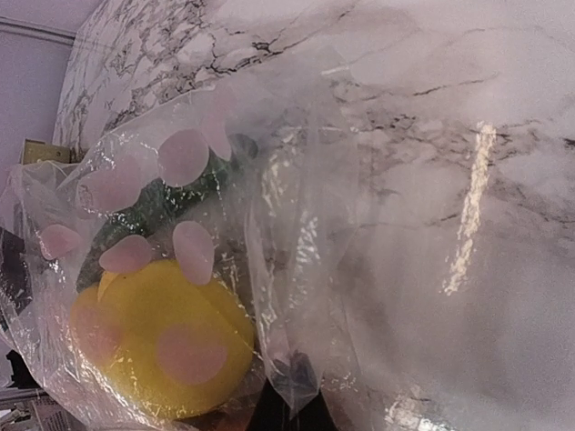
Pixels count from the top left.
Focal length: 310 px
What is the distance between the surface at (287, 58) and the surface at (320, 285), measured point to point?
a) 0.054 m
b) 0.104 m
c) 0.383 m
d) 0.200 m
b
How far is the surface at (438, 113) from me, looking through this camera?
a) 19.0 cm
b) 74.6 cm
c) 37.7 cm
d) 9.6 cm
d
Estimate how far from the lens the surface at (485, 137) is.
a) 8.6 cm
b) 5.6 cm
a
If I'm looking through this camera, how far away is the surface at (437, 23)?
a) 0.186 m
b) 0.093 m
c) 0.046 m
b
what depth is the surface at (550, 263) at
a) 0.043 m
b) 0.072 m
b
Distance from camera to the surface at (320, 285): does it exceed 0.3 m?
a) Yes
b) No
b
